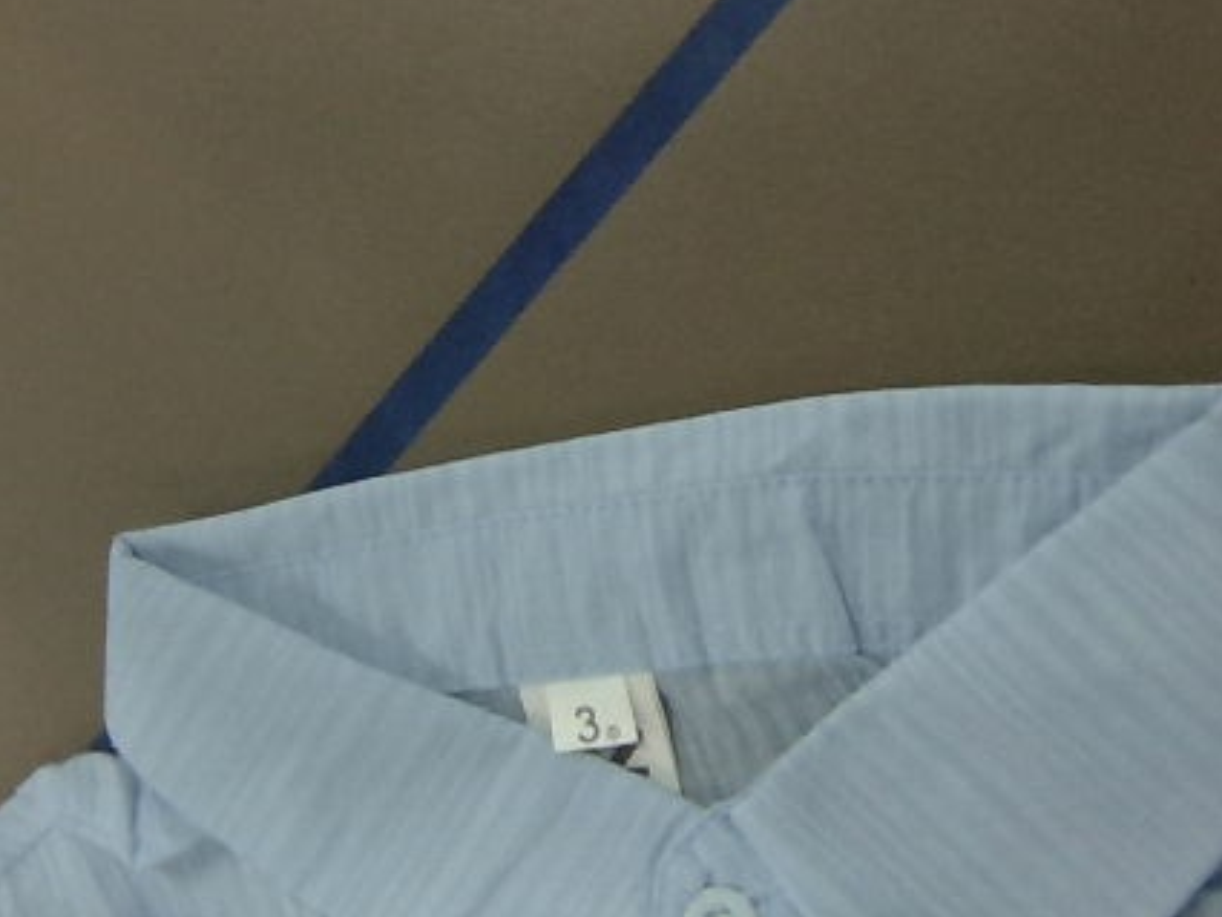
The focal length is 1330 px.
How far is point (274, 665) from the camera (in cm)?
24.6
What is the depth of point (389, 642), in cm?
24.6
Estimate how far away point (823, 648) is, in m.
0.223
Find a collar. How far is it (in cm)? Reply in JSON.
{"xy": [1076, 570], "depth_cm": 20.5}
